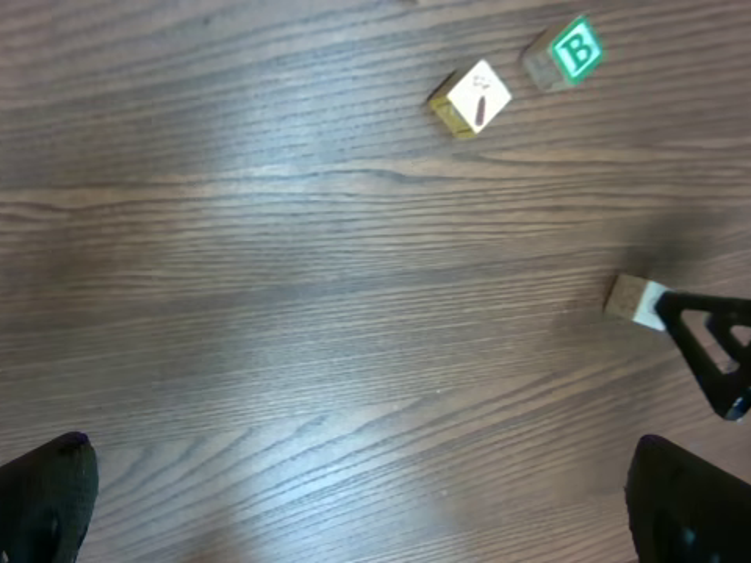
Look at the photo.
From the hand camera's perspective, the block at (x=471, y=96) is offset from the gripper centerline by 4.0 cm up.
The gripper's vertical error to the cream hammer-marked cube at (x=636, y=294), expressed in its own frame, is 9.2 cm down.
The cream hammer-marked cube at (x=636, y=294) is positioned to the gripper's right.
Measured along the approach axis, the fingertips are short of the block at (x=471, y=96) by 23.7 cm.
